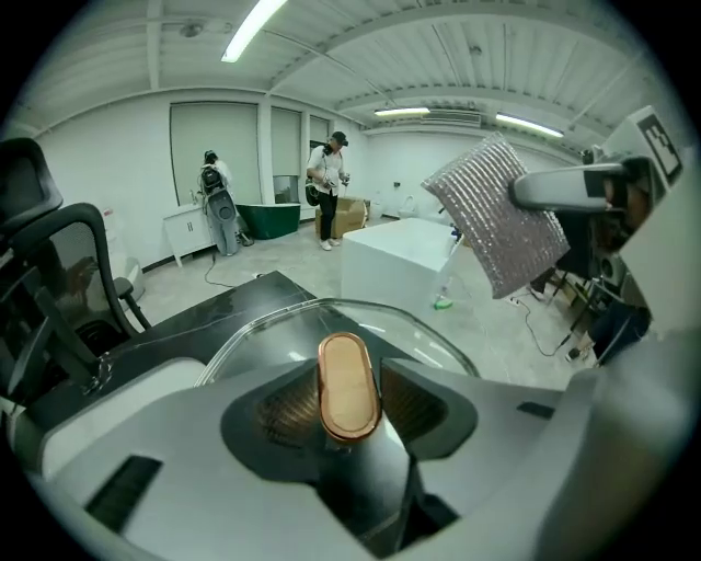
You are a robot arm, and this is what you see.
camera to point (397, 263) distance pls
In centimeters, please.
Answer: Around 96 centimeters.
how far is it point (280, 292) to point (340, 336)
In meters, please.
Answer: roughly 0.20 meters
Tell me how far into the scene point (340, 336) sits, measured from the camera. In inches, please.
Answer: Its depth is about 5 inches.
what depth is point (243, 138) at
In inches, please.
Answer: About 84 inches.
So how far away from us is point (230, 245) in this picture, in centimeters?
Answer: The depth is 209 centimeters.
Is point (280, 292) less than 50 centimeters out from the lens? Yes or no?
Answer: yes
